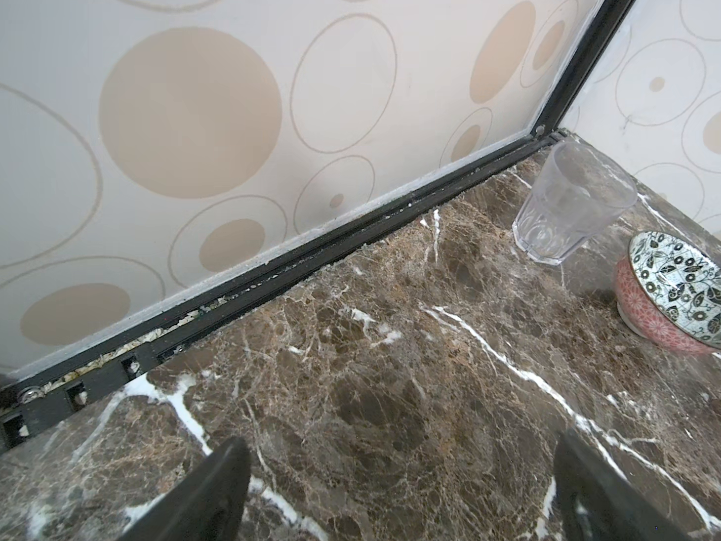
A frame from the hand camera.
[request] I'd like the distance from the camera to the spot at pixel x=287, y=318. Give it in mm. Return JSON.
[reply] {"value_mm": 259}
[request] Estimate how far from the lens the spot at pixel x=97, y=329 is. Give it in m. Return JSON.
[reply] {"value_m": 0.275}
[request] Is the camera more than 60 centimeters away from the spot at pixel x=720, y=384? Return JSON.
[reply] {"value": false}
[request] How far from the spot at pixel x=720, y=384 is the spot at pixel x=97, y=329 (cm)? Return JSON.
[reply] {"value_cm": 54.2}
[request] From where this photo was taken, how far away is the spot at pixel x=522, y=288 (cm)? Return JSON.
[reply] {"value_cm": 30.8}
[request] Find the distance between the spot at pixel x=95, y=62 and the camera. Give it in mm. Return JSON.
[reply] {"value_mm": 172}
